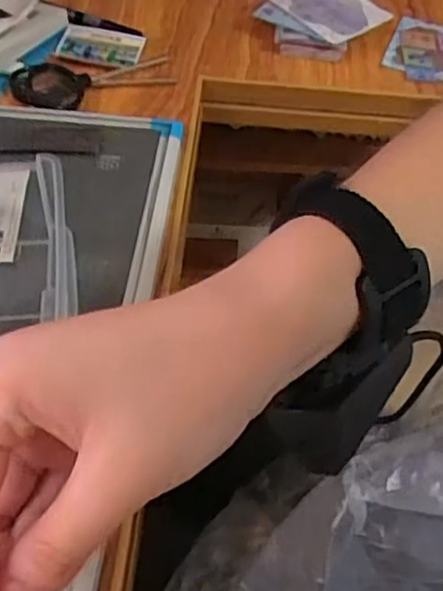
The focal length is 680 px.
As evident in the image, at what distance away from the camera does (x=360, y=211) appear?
235 millimetres

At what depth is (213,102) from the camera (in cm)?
60.6

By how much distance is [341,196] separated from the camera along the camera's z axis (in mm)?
238

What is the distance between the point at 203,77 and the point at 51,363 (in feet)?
1.49

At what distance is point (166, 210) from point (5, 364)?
1.015 feet

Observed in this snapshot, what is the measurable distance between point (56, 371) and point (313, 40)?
0.51 m

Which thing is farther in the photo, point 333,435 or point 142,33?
point 142,33

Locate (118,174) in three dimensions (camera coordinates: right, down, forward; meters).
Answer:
(-0.071, -0.086, 0.480)

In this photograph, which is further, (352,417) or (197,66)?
(197,66)

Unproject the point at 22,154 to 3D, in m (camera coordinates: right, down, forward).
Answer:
(-0.138, -0.100, 0.484)

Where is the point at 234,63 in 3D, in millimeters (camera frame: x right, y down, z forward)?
(13, -207, 597)

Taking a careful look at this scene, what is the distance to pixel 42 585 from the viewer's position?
0.18m

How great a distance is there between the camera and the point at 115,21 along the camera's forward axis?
2.045ft

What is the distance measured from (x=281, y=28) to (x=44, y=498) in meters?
0.52

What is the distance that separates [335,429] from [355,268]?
70 mm

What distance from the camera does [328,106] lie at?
0.60m

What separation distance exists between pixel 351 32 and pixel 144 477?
0.52m

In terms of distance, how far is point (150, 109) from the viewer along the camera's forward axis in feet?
1.81

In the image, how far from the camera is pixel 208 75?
1.915ft

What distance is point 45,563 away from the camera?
0.603ft
